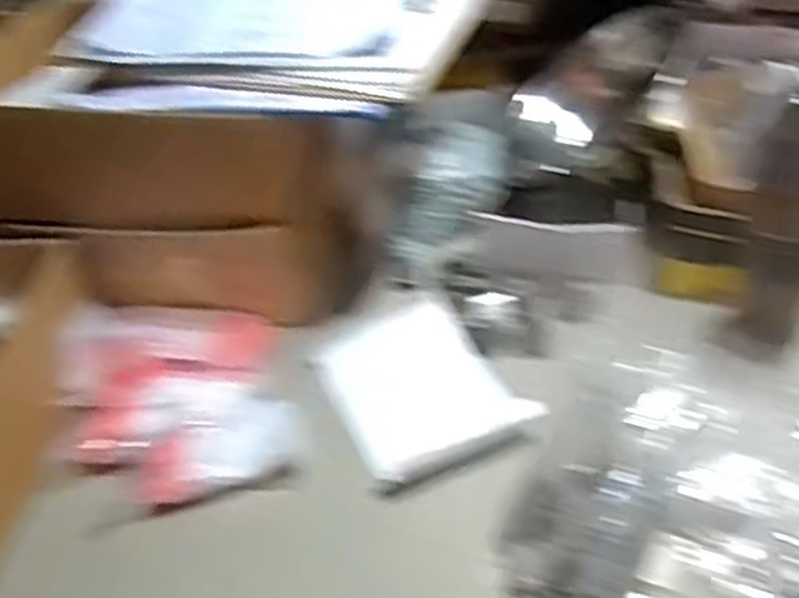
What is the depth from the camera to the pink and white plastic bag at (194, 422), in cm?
79.2
